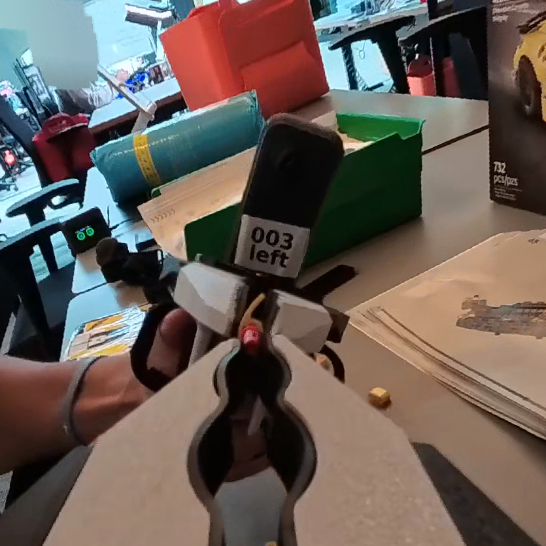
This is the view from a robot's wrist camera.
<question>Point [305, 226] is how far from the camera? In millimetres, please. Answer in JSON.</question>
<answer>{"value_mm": 308}</answer>
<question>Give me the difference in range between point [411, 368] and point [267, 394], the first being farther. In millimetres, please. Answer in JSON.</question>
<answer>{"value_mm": 277}</answer>
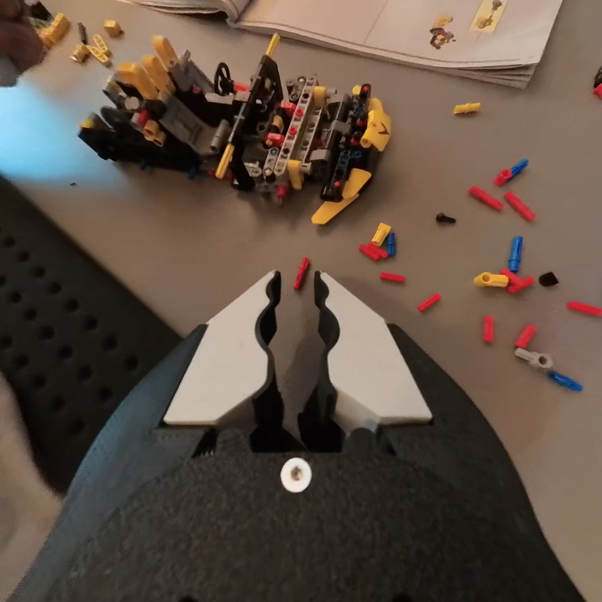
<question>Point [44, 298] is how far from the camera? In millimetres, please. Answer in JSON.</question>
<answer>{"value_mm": 179}</answer>
